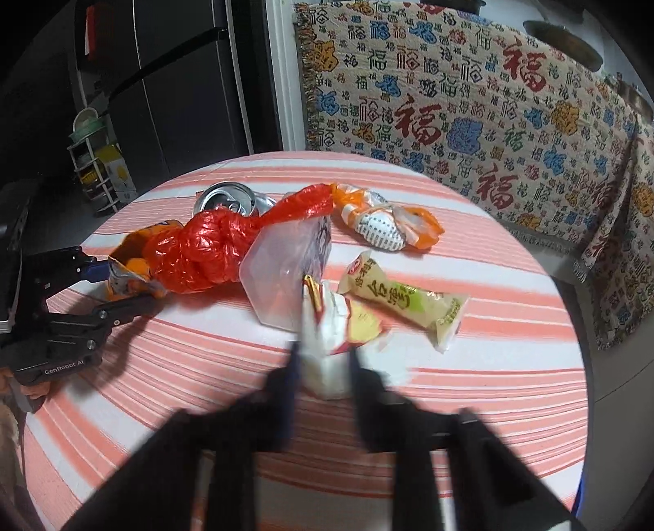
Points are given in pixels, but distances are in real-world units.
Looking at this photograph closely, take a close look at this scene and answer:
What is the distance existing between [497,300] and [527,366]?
0.207 feet

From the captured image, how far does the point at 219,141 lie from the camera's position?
2.166 feet

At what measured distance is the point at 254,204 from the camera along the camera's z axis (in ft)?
0.58

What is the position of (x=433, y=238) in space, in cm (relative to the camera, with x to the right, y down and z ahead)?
(9.1, -3.6, 18.8)

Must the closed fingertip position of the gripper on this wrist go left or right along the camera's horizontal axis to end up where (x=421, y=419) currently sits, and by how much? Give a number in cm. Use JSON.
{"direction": "right", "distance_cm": 3.2}

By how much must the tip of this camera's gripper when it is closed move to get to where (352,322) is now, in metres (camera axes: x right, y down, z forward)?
(0.019, -0.010, 0.034)

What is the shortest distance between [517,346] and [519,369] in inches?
0.74

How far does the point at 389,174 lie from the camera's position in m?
0.31

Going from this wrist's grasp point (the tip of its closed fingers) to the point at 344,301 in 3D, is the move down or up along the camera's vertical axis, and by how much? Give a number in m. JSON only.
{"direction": "up", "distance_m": 0.024}

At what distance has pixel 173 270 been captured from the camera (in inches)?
5.33

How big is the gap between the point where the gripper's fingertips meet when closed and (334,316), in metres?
0.03

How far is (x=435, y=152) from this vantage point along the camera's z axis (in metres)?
0.52

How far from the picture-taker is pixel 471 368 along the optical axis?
0.14 m

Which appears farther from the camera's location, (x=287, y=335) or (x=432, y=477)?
(x=287, y=335)

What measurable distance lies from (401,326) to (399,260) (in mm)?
64

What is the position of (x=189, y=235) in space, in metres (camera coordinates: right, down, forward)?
(-0.078, -0.028, 0.132)

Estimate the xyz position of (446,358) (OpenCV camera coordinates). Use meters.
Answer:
(0.083, 0.051, 0.148)

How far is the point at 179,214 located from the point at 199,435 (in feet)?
0.95

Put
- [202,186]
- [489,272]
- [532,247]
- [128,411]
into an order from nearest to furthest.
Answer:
[128,411] → [489,272] → [202,186] → [532,247]

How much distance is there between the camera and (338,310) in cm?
15.5

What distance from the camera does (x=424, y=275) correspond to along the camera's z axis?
196mm

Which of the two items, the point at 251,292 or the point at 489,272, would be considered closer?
the point at 251,292

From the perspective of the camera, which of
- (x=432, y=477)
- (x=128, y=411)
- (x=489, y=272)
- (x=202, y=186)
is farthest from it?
(x=202, y=186)

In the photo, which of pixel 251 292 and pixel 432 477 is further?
pixel 251 292

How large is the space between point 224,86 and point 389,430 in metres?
0.80

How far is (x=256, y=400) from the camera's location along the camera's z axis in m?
0.08

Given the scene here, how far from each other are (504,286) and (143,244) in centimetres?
29.5
